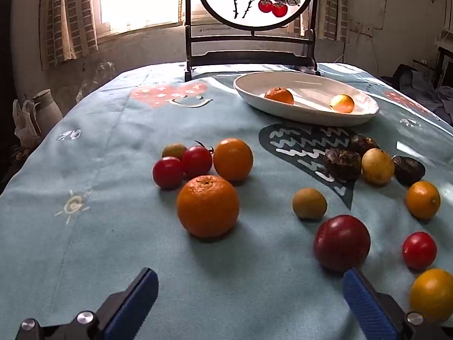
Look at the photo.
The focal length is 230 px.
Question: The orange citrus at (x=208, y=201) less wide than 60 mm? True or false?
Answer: True.

